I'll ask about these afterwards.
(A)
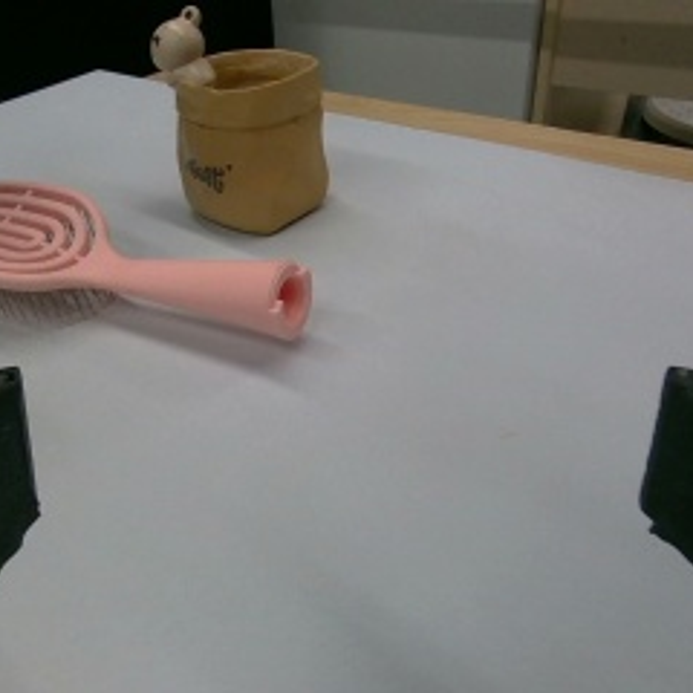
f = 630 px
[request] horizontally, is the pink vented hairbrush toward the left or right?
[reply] Left
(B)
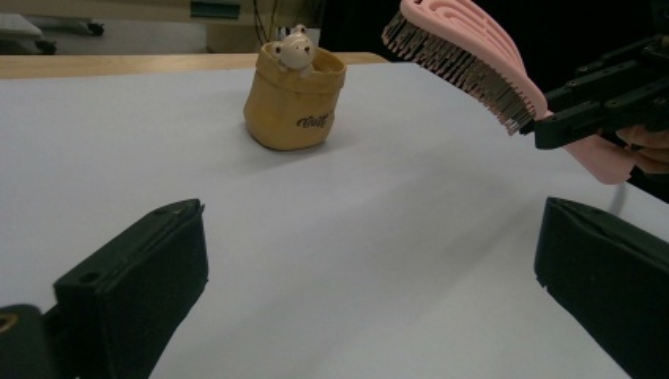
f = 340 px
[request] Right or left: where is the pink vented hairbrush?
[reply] Right
